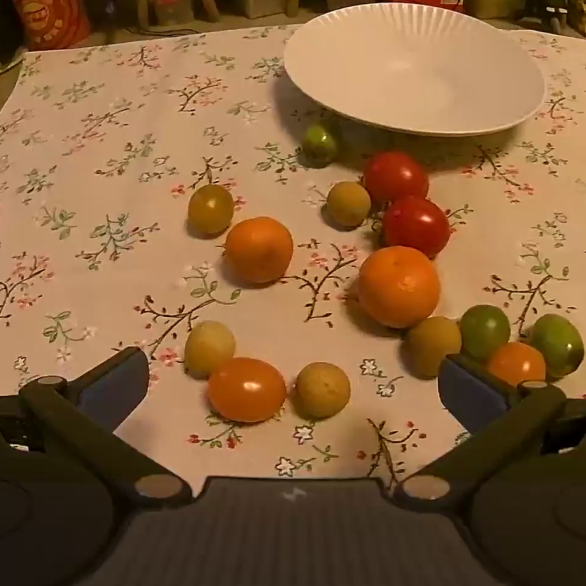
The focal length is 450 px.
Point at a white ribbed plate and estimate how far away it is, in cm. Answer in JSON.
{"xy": [416, 68], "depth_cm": 37.0}
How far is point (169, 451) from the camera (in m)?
0.198
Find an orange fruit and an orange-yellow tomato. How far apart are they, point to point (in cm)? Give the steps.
Orange fruit: at (399, 289), depth ~ 21.2 cm
Orange-yellow tomato: at (247, 390), depth ~ 19.5 cm
Offset across the image ~ 8.4 cm
Depth offset = 21.2 - 19.5 = 1.7 cm
Total distance = sqrt(offset across the image**2 + depth offset**2) = sqrt(8.4**2 + 1.7**2) = 8.6 cm
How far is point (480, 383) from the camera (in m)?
0.105
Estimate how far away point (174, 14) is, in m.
1.178
